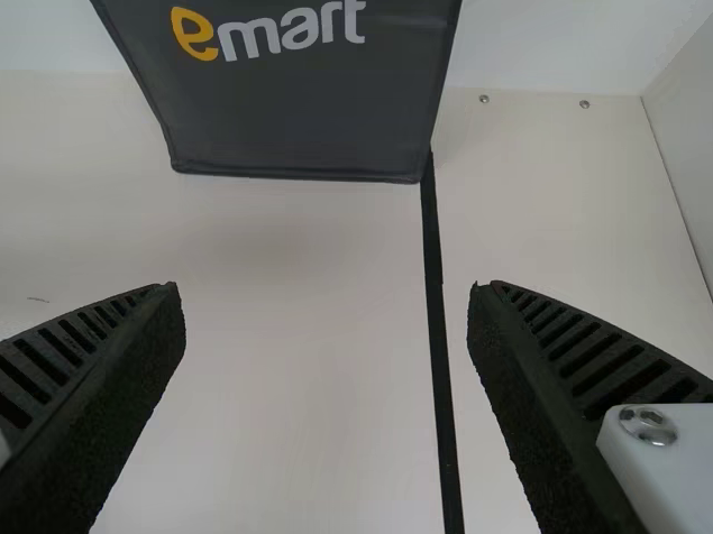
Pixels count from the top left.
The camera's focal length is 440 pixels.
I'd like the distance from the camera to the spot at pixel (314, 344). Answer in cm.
Around 44 centimetres
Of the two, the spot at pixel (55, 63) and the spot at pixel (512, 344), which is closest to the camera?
The spot at pixel (512, 344)
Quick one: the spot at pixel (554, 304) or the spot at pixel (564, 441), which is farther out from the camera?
The spot at pixel (554, 304)
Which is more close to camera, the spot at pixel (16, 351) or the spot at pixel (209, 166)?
The spot at pixel (16, 351)
